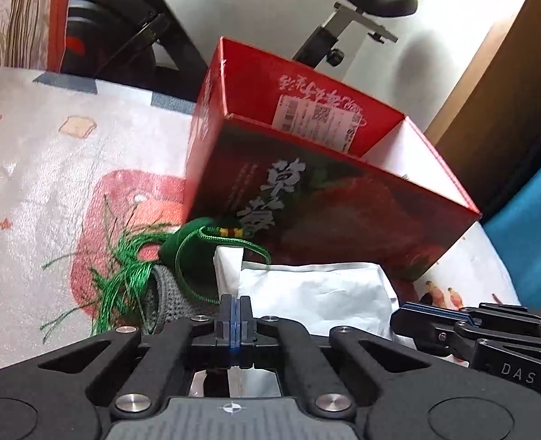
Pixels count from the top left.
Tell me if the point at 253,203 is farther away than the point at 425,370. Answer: yes
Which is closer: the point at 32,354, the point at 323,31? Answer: the point at 32,354
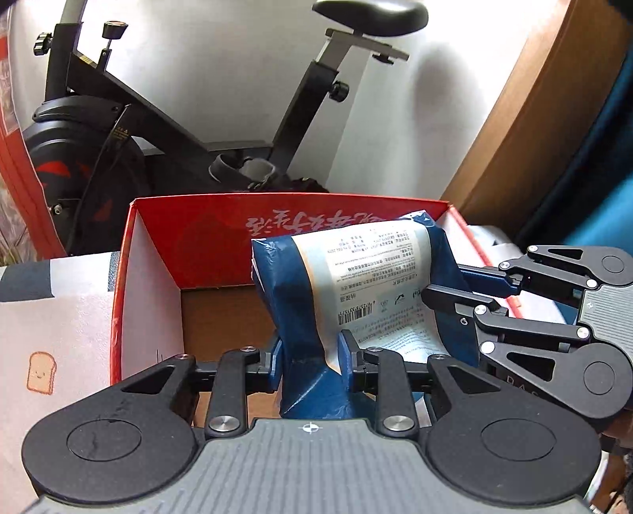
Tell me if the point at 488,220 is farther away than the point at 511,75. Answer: yes
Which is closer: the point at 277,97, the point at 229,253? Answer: the point at 229,253
